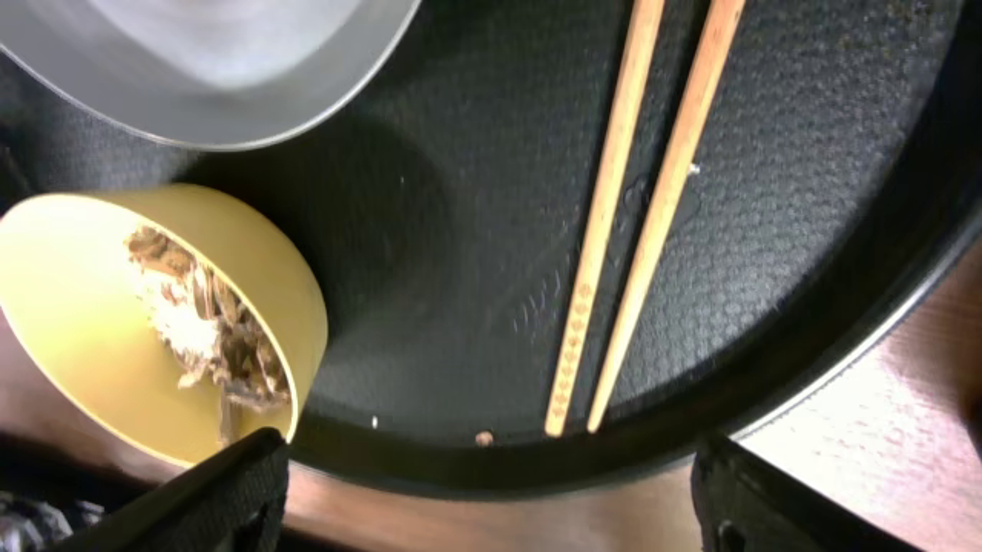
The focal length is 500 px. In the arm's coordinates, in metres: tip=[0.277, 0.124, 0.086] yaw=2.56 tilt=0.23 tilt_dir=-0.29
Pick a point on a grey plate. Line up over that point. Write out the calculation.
Grey plate: at (217, 74)
Going straight down, the gripper lands at: (547, 252)
Offset right in the image ≈ -0.116 m
Offset up in the image ≈ 0.056 m
Image right, in the arm's axes = (cos(yaw), sin(yaw)) = (cos(2.56), sin(2.56)) = (-0.836, 0.549)
Image up, in the arm's axes = (-sin(yaw), cos(yaw)) = (-0.549, -0.836)
Move = offset right · image right + offset up · image up = -0.116 · (-0.836, 0.549) + 0.056 · (-0.549, -0.836) = (0.066, -0.111) m
New position = tip + move = (0.277, 0.124) + (0.066, -0.111) = (0.343, 0.013) m
Length of the move = √(0.066² + (-0.111)²) = 0.129 m
Already lined up (within 0.02 m)? 0.129 ≥ 0.02, so no
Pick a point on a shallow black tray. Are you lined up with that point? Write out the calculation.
Shallow black tray: at (424, 197)
Going straight down, the gripper lands at: (547, 252)
Offset right in the image ≈ -0.044 m
Offset up in the image ≈ 0.016 m
Image right, in the arm's axes = (cos(yaw), sin(yaw)) = (cos(2.56), sin(2.56)) = (-0.836, 0.549)
Image up, in the arm's axes = (-sin(yaw), cos(yaw)) = (-0.549, -0.836)
Move = offset right · image right + offset up · image up = -0.044 · (-0.836, 0.549) + 0.016 · (-0.549, -0.836) = (0.028, -0.038) m
New position = tip + move = (0.277, 0.124) + (0.028, -0.038) = (0.305, 0.086) m
Length of the move = √(0.028² + (-0.038)²) = 0.047 m
Lined up (within 0.02 m)? 0.047 ≥ 0.02, so no
